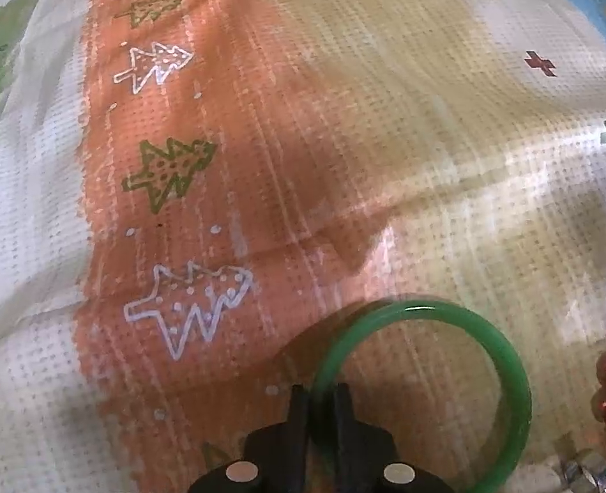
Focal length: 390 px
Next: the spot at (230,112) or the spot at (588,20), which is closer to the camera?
The spot at (230,112).

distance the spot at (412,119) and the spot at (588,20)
Around 19.2 centimeters.

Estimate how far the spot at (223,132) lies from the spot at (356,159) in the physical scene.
Around 5.7 centimeters.

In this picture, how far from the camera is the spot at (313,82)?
Around 16.2 centimeters.

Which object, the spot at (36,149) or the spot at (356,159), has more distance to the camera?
The spot at (36,149).

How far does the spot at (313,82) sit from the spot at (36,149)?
Around 14.1 centimeters.

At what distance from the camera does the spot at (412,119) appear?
Around 14.7 centimeters.

